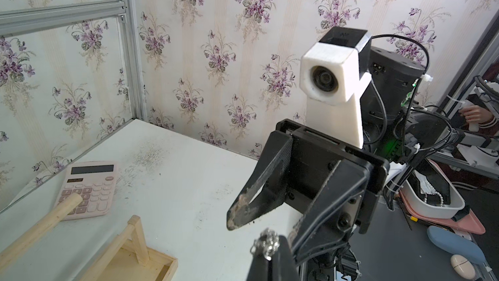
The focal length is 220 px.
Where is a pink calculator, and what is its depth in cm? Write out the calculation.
Location: (91, 177)
Opposite edges: (85, 162), (87, 217)
Size in pixels = √((87 − 85)² + (217 − 162)²) = 55 px
Real size ≈ 15.0 cm
Depth = focal length × real size ÷ size in pixels = 220 × 15.0 ÷ 55 = 60.0 cm
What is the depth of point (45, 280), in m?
0.44
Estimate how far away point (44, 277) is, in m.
0.45
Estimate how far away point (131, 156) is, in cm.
73.1
